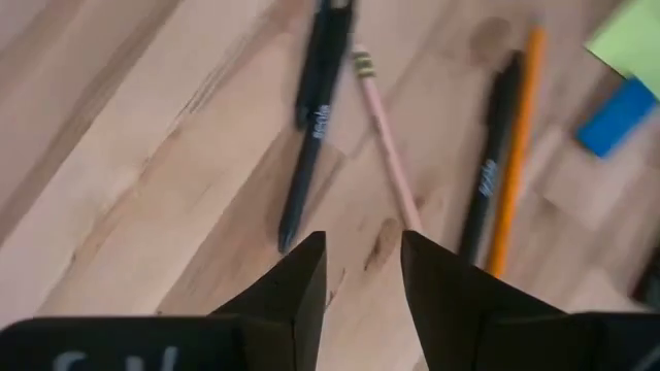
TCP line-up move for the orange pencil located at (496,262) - Right 75 millimeters, down 45 millimeters
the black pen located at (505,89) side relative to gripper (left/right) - Right
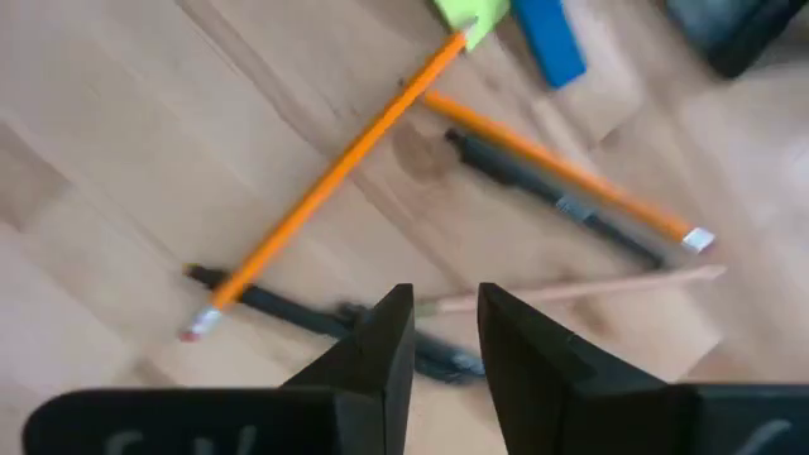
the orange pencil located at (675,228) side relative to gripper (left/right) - Right
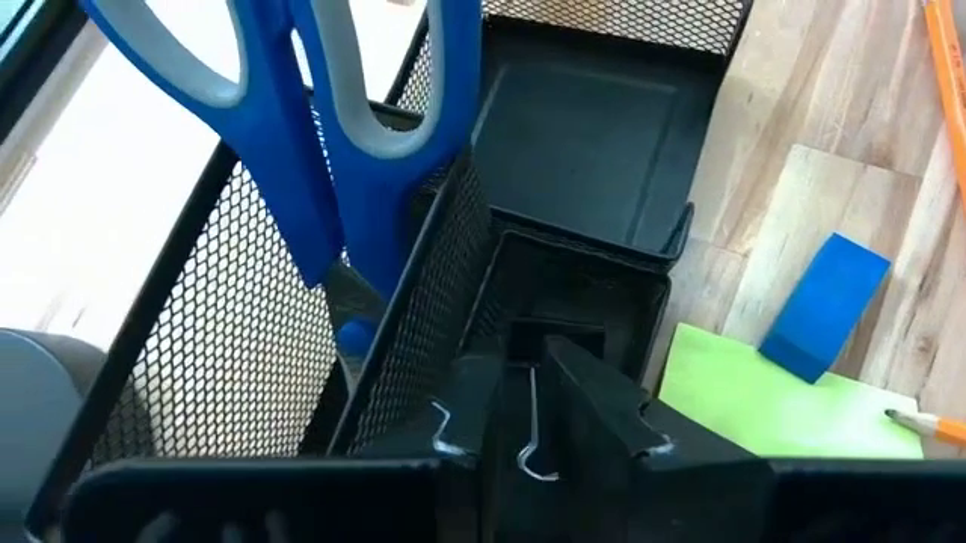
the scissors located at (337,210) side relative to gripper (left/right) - Left
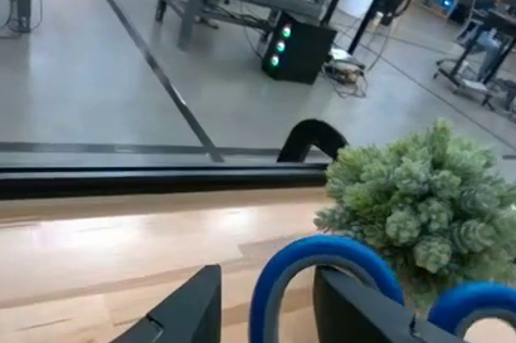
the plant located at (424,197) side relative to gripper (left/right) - Right
